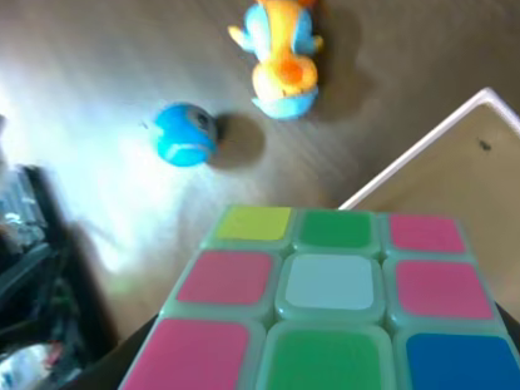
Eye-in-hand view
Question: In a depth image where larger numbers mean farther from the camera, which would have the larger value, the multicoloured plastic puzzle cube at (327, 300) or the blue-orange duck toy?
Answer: the blue-orange duck toy

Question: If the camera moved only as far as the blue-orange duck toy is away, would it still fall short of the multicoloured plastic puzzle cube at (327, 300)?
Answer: no

